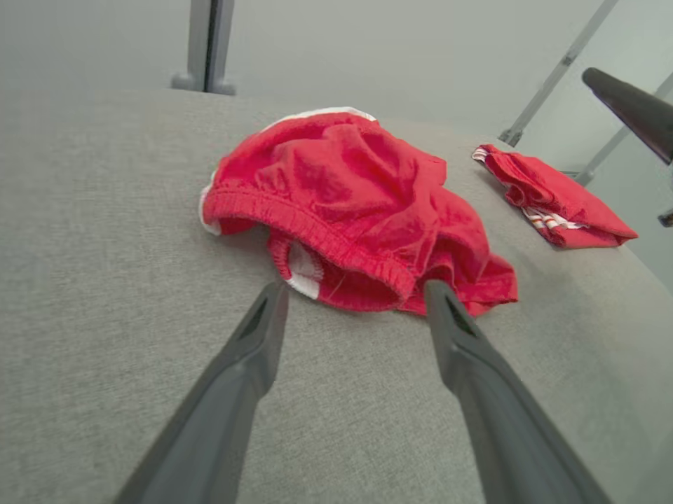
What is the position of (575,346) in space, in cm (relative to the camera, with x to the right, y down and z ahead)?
(20.9, 8.3, 27.8)

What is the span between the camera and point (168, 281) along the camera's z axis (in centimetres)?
18.7

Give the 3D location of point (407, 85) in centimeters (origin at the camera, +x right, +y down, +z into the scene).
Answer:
(17.3, -40.4, 83.2)

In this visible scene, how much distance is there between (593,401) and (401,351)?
172 mm

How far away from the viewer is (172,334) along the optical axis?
169 millimetres

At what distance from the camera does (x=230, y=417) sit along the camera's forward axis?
6.7cm

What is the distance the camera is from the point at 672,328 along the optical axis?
0.37m

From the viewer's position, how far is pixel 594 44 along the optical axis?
989 millimetres

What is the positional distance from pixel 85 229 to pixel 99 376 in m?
0.09

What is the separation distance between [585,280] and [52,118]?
507 mm

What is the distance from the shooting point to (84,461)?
12.8 centimetres

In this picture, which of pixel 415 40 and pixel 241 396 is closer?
pixel 241 396

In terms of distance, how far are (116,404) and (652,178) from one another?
4.864 ft

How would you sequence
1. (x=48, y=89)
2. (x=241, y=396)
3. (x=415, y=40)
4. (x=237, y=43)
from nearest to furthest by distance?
(x=241, y=396)
(x=48, y=89)
(x=237, y=43)
(x=415, y=40)

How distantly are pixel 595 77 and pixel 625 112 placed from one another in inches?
1.40

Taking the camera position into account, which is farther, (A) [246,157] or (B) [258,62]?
(B) [258,62]

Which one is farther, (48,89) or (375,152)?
(48,89)

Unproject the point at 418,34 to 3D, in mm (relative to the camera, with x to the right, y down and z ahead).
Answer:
(179, -476, 749)

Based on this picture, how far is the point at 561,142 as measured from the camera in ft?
3.94

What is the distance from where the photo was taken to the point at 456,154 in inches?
18.15

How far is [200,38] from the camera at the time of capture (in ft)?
1.91

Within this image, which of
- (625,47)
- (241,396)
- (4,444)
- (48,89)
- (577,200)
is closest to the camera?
(241,396)

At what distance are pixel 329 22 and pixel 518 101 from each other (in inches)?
28.21
